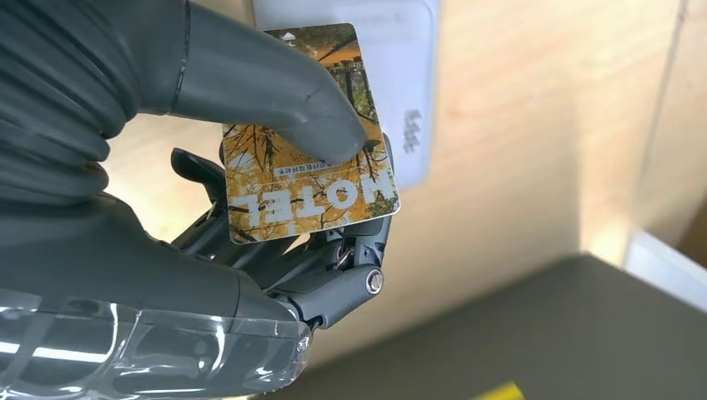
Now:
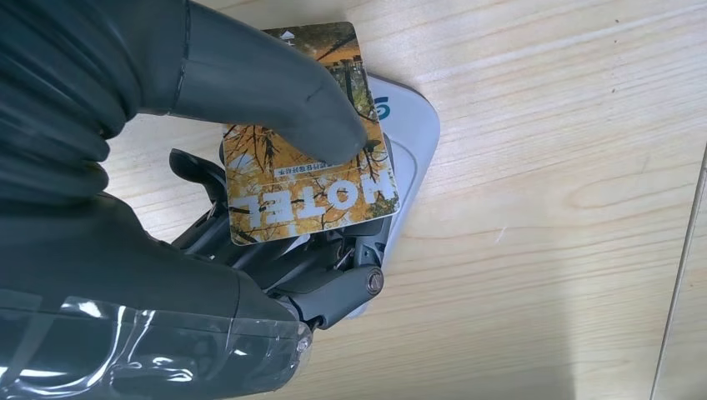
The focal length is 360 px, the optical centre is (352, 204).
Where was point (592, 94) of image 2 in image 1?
out of view
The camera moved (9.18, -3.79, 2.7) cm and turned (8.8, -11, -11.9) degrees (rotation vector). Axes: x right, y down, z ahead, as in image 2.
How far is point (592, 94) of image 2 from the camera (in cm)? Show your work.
Match in image 1: out of view, so can't triangulate
Estimated depth ≈ 17.8 cm
